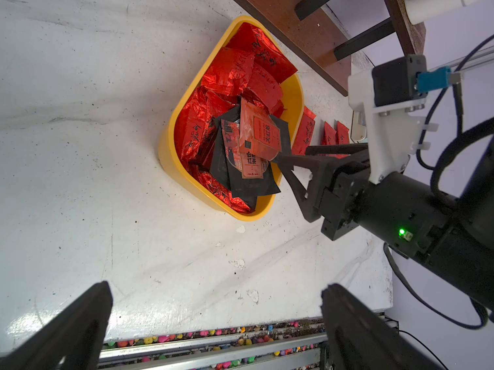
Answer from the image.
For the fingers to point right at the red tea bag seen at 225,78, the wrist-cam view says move up.
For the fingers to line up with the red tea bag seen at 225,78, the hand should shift 0.3 inches right.
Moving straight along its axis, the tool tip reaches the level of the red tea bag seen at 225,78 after 9.3 inches.
